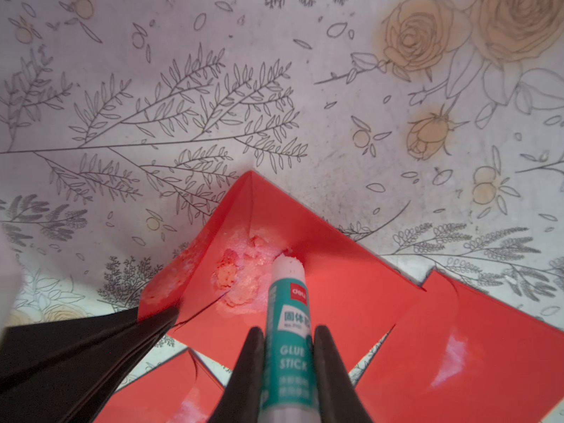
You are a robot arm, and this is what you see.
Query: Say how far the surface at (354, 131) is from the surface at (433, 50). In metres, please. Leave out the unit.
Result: 0.040
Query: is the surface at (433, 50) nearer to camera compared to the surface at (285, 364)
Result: No.
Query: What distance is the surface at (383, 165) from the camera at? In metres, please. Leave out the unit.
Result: 0.106
